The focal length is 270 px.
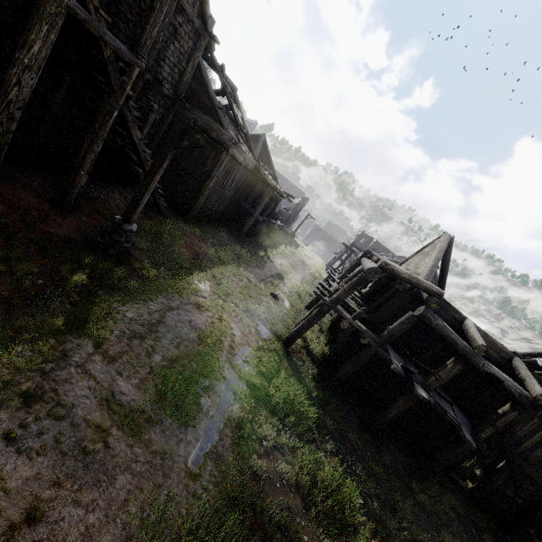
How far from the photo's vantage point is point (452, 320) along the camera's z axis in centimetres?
1172

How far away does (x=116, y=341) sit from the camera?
5.80 m

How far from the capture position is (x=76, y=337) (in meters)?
5.29

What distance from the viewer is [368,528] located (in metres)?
6.87

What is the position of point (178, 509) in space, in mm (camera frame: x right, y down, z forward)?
(-1382, 3553, 4039)

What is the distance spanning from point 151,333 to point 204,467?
10.7ft

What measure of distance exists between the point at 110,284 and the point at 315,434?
24.4 ft

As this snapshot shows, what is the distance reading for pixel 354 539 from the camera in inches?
232

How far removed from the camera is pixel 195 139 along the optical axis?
623 inches

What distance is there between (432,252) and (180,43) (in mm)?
15492

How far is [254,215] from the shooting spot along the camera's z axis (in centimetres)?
2083

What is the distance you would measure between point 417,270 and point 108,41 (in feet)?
50.0

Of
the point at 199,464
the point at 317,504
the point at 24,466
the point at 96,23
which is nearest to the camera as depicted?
the point at 24,466

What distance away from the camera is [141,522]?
348 centimetres

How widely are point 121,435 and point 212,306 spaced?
567 cm

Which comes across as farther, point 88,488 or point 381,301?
point 381,301

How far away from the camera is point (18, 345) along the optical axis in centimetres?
447

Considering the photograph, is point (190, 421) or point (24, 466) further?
point (190, 421)

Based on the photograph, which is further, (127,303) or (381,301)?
(381,301)

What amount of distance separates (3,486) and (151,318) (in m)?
4.26

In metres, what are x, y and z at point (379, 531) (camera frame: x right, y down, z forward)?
(2.76, 6.61, 6.88)

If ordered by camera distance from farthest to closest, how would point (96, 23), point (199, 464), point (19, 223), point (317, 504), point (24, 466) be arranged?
point (19, 223), point (96, 23), point (317, 504), point (199, 464), point (24, 466)

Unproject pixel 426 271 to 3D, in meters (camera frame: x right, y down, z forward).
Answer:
(7.40, 0.02, 12.90)
